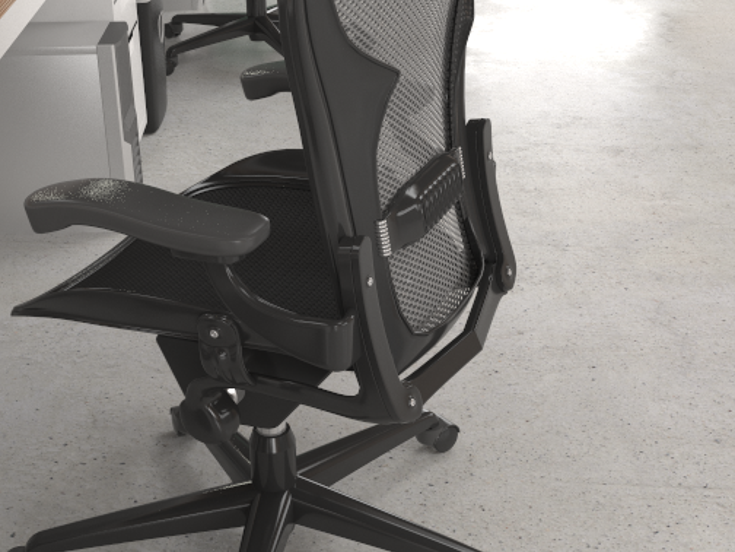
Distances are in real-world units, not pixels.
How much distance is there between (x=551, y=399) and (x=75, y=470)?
0.86 meters

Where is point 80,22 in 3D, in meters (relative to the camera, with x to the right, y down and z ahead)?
(-0.68, -0.60, 3.09)

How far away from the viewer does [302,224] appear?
1913 mm

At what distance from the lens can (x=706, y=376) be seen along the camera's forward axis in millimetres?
2454

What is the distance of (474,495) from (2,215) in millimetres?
1507

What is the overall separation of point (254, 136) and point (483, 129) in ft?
6.53

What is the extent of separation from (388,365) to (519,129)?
234cm

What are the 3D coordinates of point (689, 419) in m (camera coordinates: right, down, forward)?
(0.58, 0.26, 2.31)

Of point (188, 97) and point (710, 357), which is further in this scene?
point (188, 97)

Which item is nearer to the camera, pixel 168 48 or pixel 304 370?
pixel 304 370

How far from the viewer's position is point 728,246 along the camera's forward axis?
2.99m

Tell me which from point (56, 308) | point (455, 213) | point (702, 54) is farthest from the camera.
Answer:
point (702, 54)

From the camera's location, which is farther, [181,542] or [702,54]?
[702,54]

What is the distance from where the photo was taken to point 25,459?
2.23 meters

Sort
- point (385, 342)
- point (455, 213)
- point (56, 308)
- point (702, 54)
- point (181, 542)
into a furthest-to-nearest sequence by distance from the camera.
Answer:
point (702, 54) → point (181, 542) → point (455, 213) → point (56, 308) → point (385, 342)

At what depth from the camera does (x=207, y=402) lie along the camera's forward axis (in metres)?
1.68

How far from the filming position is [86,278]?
1845 millimetres

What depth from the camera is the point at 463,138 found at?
5.86ft

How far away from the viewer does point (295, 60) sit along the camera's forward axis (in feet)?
4.32

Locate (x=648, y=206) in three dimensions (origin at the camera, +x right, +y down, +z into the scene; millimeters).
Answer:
(699, -172, 3209)

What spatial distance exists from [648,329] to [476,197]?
92 cm

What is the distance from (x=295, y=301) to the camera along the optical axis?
1712mm

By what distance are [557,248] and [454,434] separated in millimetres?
883
